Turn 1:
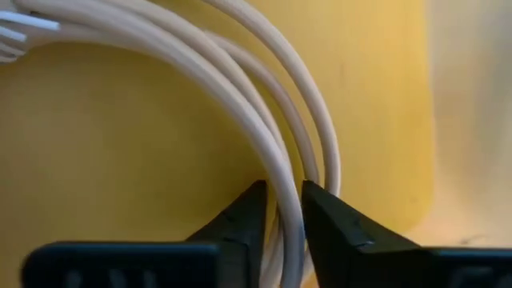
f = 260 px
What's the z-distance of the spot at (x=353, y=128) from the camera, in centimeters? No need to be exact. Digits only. 12
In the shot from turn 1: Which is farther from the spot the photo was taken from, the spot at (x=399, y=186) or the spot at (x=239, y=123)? spot at (x=399, y=186)
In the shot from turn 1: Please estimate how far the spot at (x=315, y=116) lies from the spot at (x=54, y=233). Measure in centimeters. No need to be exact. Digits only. 10
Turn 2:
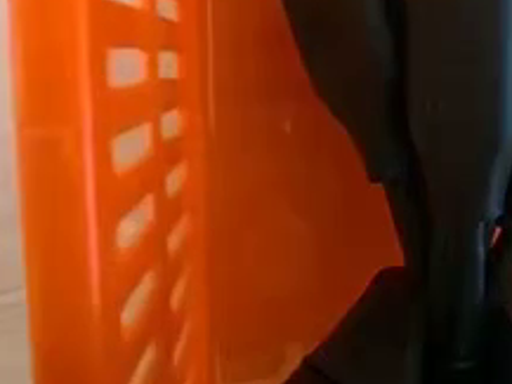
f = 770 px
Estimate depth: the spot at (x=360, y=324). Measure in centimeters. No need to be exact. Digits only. 9
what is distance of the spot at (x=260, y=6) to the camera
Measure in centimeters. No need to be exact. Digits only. 12
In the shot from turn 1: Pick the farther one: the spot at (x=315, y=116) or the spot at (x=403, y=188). spot at (x=403, y=188)
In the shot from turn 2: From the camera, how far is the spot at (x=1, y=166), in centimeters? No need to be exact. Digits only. 11
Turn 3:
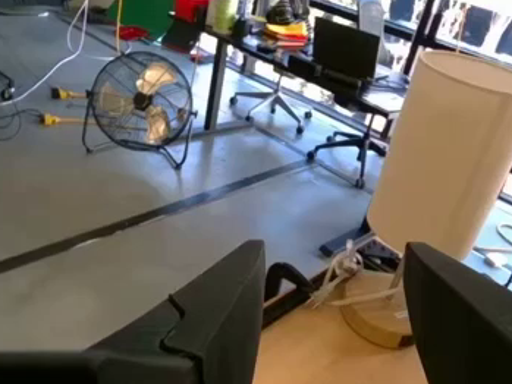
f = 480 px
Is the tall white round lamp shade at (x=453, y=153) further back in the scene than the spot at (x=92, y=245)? no
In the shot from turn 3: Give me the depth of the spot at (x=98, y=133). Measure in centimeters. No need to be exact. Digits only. 293
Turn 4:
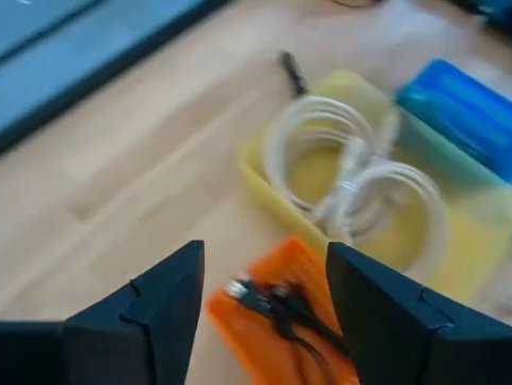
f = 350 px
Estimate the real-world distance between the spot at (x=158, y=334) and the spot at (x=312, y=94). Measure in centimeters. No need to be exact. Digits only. 38
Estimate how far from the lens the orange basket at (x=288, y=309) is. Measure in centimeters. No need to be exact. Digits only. 35
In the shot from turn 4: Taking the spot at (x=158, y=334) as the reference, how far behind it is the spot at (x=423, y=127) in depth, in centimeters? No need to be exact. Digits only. 34
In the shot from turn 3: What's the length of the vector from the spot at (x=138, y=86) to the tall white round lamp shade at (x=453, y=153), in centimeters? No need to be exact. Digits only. 242
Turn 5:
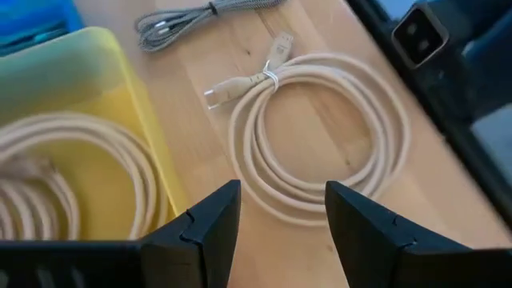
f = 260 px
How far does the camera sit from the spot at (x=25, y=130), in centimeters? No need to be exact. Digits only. 19
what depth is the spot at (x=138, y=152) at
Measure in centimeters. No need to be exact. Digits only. 22
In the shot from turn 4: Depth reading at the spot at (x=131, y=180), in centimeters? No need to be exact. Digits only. 41
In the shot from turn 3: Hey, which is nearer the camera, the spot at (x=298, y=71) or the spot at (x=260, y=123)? spot at (x=298, y=71)
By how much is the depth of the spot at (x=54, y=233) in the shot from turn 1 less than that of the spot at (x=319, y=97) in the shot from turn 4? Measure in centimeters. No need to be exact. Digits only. 32
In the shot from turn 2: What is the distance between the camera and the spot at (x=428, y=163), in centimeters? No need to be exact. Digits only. 9
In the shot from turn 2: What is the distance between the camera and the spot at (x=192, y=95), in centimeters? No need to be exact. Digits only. 11
